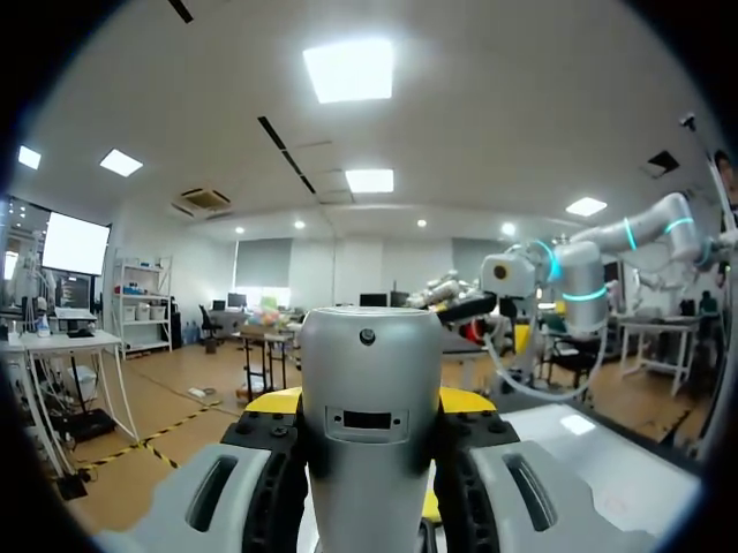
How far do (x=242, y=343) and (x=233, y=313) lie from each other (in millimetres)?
672

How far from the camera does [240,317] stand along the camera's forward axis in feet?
14.953

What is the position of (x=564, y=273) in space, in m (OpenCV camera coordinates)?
(0.374, -0.022, 0.376)

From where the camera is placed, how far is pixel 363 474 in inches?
2.58

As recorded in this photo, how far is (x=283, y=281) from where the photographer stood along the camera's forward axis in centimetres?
472.1

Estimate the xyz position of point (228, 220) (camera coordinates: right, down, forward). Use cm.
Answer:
(-273.9, -120.8, 388.7)

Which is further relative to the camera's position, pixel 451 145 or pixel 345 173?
pixel 345 173

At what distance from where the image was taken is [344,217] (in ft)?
13.625

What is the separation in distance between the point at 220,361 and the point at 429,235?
180.09 inches

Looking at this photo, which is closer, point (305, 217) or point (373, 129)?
point (373, 129)

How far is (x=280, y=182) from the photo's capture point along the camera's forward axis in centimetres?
298.9

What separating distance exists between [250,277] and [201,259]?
121.5cm

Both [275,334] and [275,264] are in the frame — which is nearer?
[275,334]

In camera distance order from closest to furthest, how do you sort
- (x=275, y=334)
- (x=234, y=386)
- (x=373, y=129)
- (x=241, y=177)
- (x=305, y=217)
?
1. (x=275, y=334)
2. (x=373, y=129)
3. (x=234, y=386)
4. (x=241, y=177)
5. (x=305, y=217)

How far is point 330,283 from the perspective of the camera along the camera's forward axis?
4673 mm

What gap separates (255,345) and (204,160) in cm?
337.7

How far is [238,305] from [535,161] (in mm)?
5785

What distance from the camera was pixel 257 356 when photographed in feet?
11.530

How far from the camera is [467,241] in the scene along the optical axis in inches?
186.20

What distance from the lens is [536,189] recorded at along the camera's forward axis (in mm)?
2796

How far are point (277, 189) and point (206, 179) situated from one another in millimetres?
1086

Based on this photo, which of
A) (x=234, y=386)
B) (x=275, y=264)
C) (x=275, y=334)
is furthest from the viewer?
(x=275, y=264)

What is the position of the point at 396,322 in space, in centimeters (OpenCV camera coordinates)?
(0.6, 1.1, 7.4)
